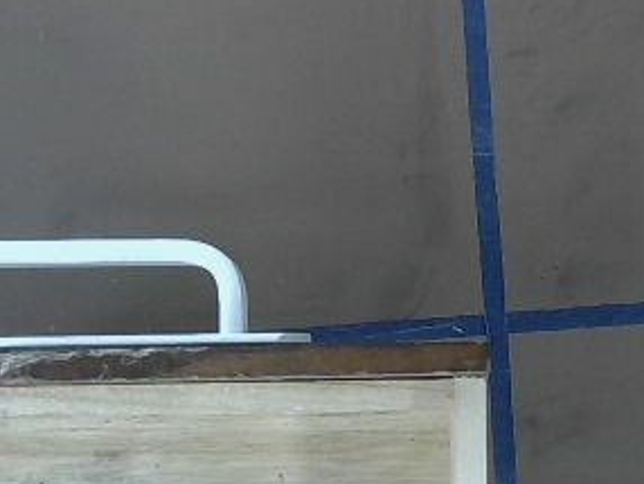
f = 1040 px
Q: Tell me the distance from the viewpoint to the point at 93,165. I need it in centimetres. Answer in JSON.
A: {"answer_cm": 48.9}
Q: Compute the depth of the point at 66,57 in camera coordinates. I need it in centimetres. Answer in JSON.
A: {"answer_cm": 49.0}
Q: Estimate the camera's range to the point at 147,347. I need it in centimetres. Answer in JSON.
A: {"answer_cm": 30.5}
